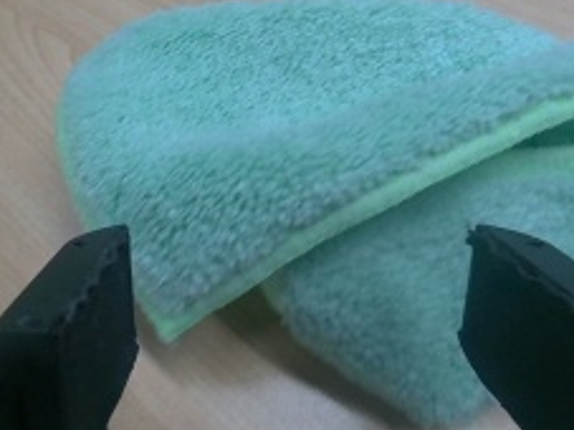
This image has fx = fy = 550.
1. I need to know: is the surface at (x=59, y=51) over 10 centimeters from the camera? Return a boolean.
True
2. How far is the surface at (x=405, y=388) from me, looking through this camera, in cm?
12.3 centimeters
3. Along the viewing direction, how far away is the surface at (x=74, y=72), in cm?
18.3 centimeters
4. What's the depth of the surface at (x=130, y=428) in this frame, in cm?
14.0 centimeters
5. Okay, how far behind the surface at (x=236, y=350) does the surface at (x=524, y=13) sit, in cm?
7.7 centimeters
